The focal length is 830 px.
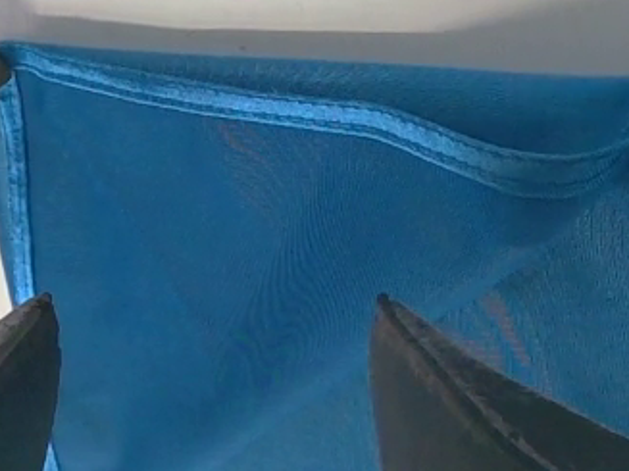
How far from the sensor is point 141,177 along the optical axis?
0.254 metres

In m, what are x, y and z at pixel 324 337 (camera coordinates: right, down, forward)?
(0.002, 0.027, 0.224)

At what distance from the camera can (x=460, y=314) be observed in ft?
0.633

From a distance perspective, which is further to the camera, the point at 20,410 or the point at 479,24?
the point at 479,24

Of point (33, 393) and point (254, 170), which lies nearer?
point (33, 393)

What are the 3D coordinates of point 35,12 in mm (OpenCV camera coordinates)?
(-94, -75, 267)

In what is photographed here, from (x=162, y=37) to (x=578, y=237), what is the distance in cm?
12.7

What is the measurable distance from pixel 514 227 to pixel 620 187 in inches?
0.92

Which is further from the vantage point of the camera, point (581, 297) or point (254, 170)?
point (254, 170)

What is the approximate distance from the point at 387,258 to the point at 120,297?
0.386 ft

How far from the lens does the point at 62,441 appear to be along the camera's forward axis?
33.1cm

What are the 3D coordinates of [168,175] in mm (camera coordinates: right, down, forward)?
(-44, -18, 245)

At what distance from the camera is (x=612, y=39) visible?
15.5 cm

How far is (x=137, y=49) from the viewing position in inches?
9.46

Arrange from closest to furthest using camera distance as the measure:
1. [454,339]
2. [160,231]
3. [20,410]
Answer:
[20,410] → [454,339] → [160,231]

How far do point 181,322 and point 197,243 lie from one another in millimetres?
34

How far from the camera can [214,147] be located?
22.8 cm

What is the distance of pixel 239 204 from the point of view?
23.0 centimetres

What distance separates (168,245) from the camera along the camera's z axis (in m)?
0.258

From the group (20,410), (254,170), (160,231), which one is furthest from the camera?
(160,231)

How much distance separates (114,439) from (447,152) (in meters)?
0.197

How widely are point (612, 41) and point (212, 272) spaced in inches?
5.26

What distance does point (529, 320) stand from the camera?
7.21 inches
